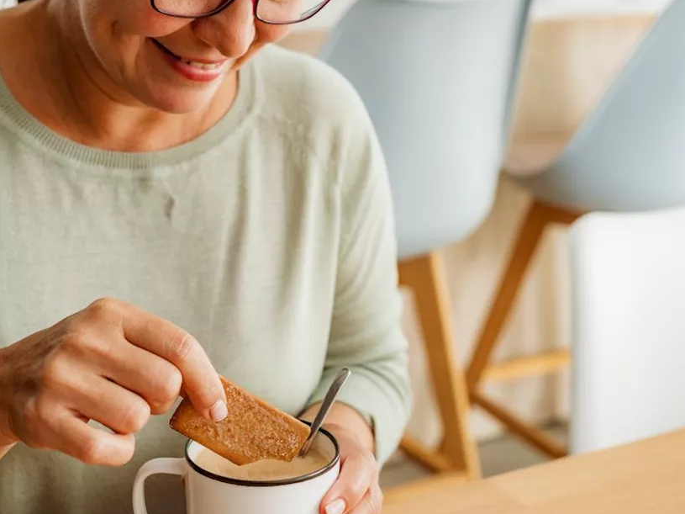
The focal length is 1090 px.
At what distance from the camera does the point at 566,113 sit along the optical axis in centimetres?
250

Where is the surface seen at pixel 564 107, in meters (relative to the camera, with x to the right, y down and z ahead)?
(0.50, -0.34, 2.49)

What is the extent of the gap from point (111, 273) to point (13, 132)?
14cm

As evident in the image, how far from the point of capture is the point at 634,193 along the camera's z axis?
2044 mm

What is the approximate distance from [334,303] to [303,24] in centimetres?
93

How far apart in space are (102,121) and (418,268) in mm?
1176

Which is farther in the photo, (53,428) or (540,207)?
(540,207)

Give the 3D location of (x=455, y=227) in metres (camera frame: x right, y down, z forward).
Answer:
(0.20, -0.05, 1.91)

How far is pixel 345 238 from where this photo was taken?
103cm

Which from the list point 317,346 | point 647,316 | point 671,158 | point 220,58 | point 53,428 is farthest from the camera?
point 671,158

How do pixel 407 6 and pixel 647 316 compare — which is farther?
pixel 407 6

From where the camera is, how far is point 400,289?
7.38ft

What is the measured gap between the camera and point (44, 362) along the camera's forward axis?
653 millimetres

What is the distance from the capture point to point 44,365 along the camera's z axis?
65 centimetres

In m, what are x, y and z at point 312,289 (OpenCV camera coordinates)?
(-0.03, 0.03, 1.02)

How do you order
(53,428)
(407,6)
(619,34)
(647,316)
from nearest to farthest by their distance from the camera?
(53,428)
(647,316)
(407,6)
(619,34)

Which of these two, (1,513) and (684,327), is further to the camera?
(684,327)

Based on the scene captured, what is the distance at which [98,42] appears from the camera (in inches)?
33.0

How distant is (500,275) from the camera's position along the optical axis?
8.38 feet

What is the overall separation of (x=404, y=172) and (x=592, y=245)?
0.63 m

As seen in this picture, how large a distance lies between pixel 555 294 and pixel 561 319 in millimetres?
75

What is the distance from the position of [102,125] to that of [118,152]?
0.03 m

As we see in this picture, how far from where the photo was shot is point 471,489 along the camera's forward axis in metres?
0.89
